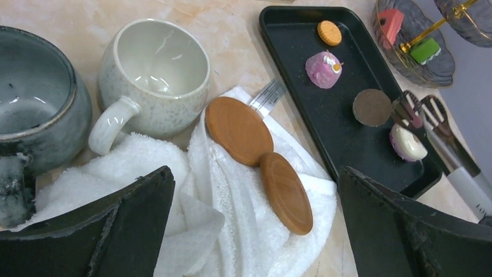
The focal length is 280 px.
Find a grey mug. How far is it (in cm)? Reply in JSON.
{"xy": [31, 98], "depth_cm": 24.3}
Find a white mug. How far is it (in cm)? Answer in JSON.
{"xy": [155, 68], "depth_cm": 29.0}
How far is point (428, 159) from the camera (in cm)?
48.4
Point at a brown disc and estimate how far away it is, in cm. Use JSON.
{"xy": [284, 190], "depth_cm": 28.2}
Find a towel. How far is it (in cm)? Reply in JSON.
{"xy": [232, 252], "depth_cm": 19.5}
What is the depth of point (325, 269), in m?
0.325
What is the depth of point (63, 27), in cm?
28.8
